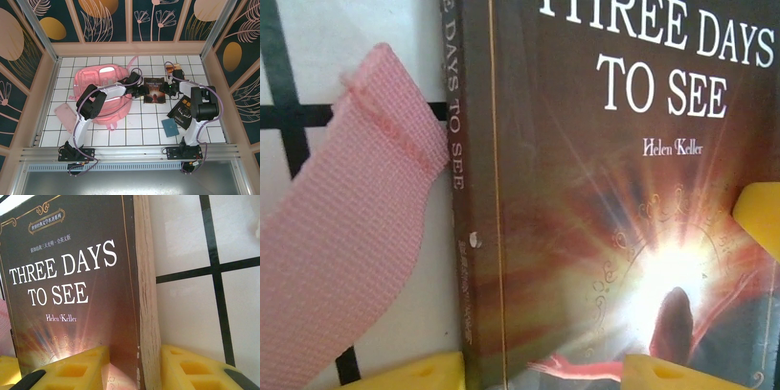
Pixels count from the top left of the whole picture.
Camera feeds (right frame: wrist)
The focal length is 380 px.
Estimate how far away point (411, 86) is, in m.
0.08
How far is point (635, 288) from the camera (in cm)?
11.5
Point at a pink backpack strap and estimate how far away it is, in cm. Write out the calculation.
Position in the image: (322, 260)
Edges: (269, 214), (397, 294)
Size in the image = √((397 - 269)² + (294 - 214)²) = 151 px
Actual size ≈ 2.8 cm
Distance from the camera = focal length × actual size / size in the image = 380 × 2.8 / 151 = 7.0 cm
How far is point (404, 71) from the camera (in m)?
0.08
